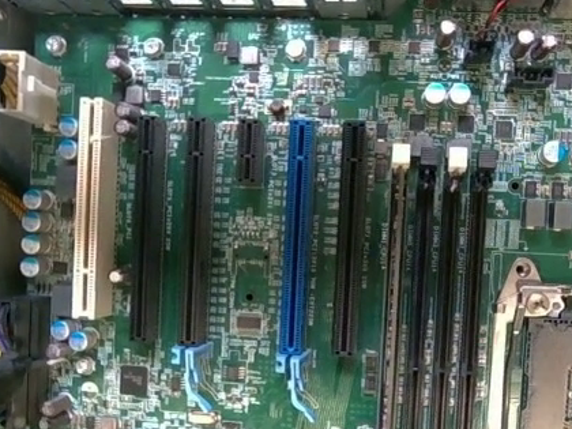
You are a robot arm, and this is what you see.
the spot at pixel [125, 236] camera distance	0.23 meters
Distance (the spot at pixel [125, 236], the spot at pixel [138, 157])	0.03 meters
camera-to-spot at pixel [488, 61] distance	0.20 meters
